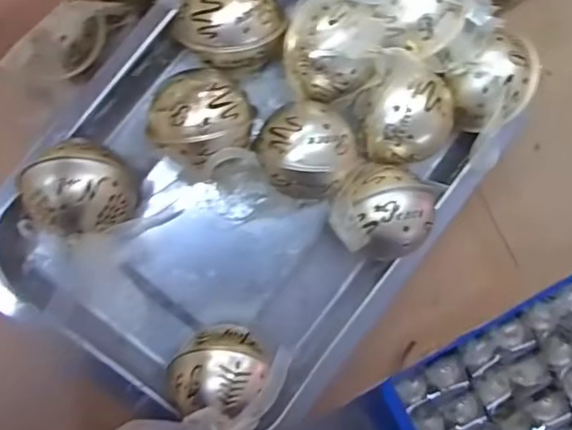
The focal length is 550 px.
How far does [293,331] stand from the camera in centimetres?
33.3

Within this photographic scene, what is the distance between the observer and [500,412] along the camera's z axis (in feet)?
2.670

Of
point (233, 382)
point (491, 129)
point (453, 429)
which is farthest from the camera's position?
point (453, 429)

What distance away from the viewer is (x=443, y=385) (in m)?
0.796

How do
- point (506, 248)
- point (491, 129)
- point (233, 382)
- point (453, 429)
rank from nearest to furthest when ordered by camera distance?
point (233, 382)
point (491, 129)
point (506, 248)
point (453, 429)

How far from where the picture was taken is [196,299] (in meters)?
0.330

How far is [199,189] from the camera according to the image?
0.328 meters

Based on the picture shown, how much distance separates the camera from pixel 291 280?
0.335 meters

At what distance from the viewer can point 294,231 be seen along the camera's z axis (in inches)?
13.09

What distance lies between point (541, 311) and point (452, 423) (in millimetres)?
213

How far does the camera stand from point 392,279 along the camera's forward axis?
330 millimetres

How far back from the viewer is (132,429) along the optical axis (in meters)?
0.296

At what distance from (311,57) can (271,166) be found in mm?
61

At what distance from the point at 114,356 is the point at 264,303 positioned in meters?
0.091

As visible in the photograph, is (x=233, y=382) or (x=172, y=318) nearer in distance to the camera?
(x=233, y=382)

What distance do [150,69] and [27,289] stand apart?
0.145 m

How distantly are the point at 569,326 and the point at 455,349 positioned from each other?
19.2 cm

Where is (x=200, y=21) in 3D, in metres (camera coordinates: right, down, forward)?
(-0.044, -0.099, 0.284)

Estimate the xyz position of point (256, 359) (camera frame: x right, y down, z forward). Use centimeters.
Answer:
(-1.6, 7.8, 29.5)

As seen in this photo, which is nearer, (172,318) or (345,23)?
(345,23)

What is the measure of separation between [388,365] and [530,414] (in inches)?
23.43

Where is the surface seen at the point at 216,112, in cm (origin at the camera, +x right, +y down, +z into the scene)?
(-3.5, -5.1, 27.4)
